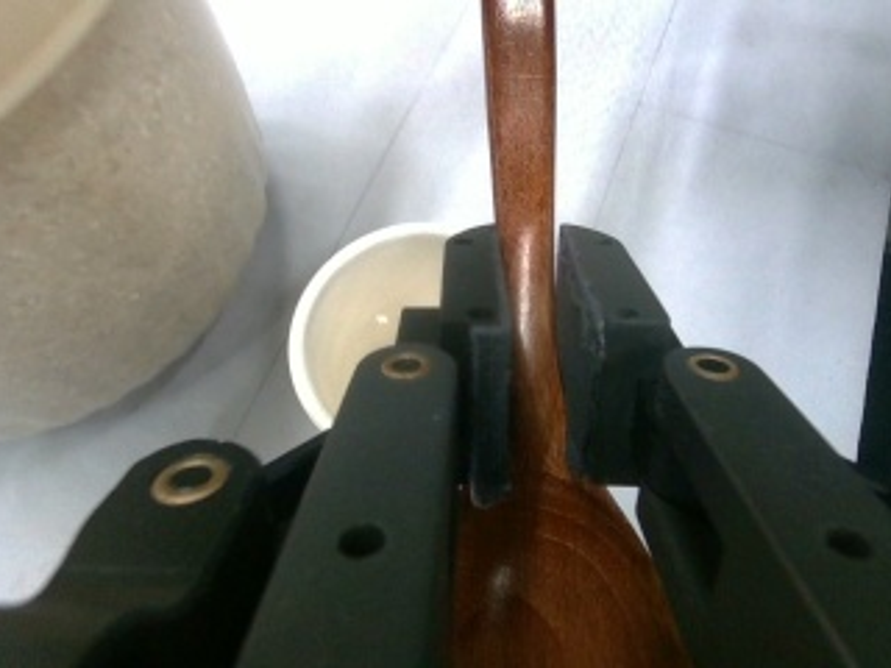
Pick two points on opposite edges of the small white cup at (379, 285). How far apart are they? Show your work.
True size ≈ 5.5 cm
Opposite edges: (293, 383), (436, 222)
Size in pixels = √((436 - 293)² + (383 - 222)²) = 215 px
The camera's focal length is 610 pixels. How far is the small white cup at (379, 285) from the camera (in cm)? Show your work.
Depth = focal length · true size / size in pixels = 610 · 5.5 / 215 = 15.6 cm
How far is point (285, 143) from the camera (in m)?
0.256
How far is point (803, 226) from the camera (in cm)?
23.7
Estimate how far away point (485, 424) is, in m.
0.088
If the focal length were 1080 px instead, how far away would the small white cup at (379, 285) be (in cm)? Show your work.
Depth = focal length · true size / size in pixels = 1080 · 5.5 / 215 = 27.6 cm
